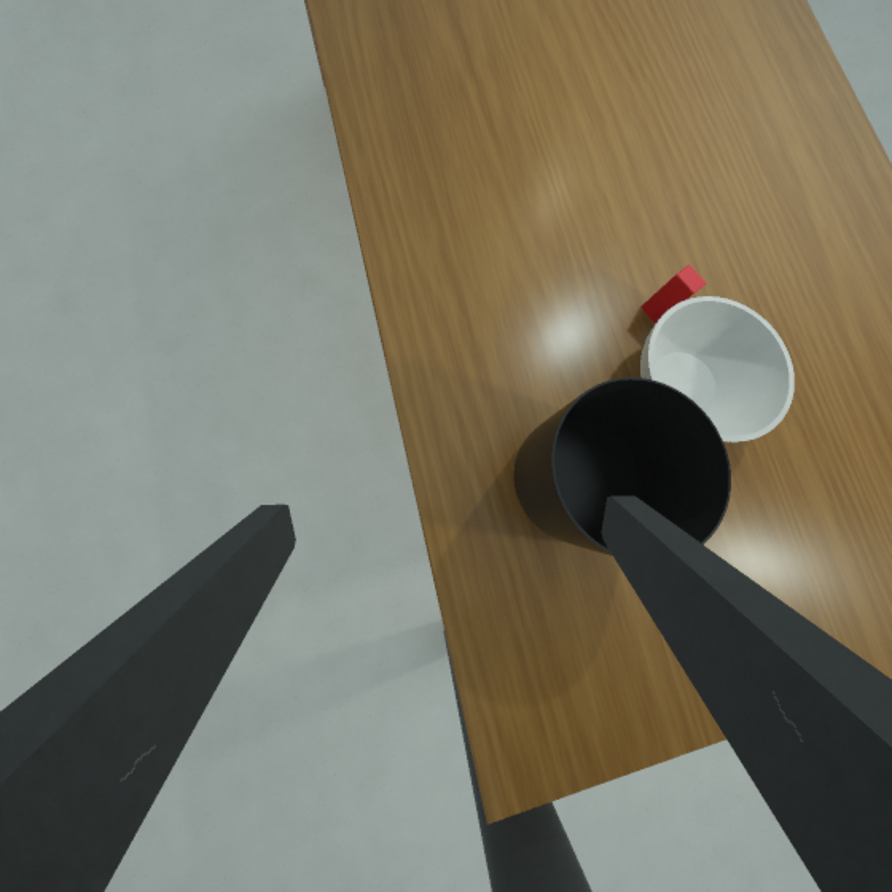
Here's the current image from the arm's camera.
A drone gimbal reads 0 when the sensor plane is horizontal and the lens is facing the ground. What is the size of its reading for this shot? Approximately 11 degrees
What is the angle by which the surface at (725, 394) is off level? Approximately 42 degrees
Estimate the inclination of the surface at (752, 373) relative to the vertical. Approximately 34 degrees
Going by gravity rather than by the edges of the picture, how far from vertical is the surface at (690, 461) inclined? Approximately 0 degrees
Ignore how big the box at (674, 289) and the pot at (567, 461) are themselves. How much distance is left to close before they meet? Approximately 13.1cm
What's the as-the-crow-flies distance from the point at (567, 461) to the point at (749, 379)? Approximately 20.2cm
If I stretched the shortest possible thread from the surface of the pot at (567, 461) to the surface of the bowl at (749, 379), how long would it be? Approximately 2.3cm
